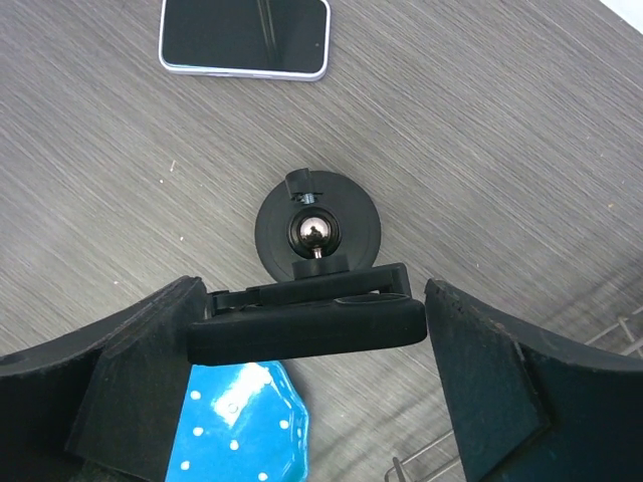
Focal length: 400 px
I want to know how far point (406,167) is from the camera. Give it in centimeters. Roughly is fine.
~36 centimeters

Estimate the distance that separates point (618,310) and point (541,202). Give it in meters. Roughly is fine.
~0.12 meters

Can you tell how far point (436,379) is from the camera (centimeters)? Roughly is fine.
~36 centimeters

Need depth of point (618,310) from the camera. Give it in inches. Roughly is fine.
~14 inches

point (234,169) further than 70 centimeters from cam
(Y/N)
N

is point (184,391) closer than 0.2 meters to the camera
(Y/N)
Y

